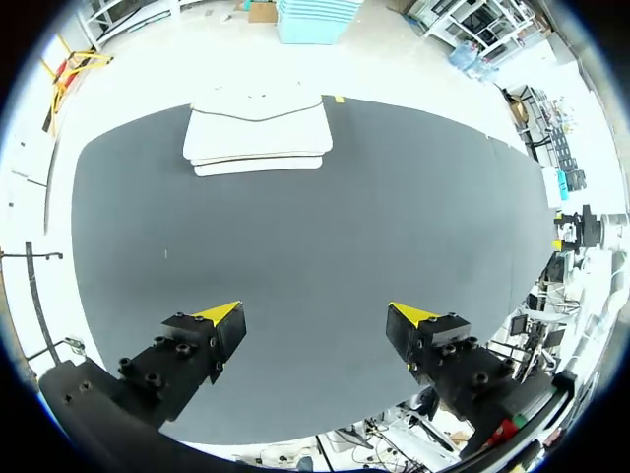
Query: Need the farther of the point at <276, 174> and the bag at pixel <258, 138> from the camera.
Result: The farther one is the point at <276, 174>.
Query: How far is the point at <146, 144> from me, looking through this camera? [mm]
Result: About 253mm from the camera.
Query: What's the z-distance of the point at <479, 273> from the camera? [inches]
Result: Around 16.5in.
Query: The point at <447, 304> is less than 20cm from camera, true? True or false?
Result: False.
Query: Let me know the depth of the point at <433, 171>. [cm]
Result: It's 38.7cm away.
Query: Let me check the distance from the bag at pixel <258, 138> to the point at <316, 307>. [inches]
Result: Roughly 10.2in in a straight line.
